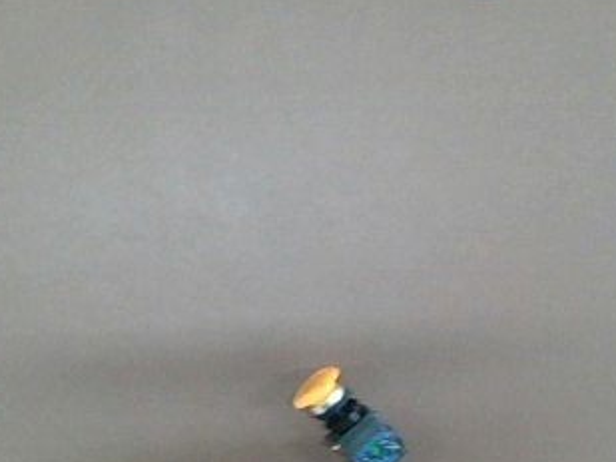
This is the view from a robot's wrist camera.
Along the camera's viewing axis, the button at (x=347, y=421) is 523mm out.
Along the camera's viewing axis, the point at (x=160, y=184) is 543mm out.
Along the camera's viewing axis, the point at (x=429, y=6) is 562mm out.
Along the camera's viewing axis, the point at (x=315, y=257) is 550mm out.
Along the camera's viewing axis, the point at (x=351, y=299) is 552mm out.
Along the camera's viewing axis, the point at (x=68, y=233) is 536mm out.
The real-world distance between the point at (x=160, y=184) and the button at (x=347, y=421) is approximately 210mm.
